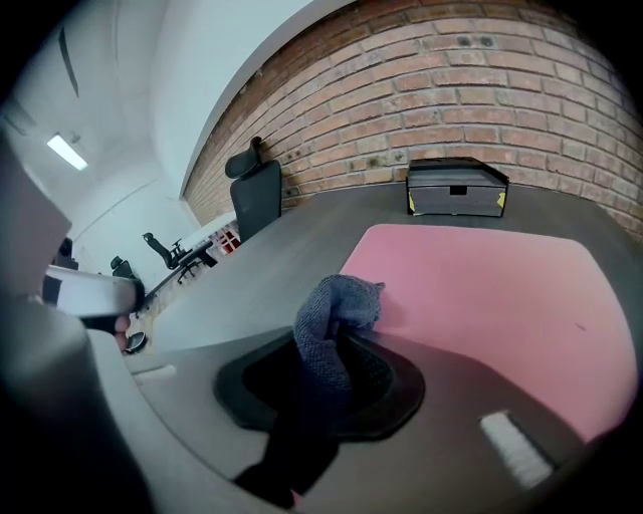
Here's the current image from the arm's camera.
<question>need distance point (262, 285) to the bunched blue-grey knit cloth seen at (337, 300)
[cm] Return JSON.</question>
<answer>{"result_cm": 19.1}</answer>
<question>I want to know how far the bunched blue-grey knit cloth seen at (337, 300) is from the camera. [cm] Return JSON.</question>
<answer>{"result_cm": 10.6}</answer>
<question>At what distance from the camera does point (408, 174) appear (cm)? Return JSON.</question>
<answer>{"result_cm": 27.8}</answer>
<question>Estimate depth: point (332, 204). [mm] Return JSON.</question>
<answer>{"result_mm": 503}</answer>
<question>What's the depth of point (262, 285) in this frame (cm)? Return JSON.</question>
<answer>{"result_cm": 25.6}</answer>
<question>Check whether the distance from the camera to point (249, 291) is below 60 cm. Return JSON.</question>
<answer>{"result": true}</answer>
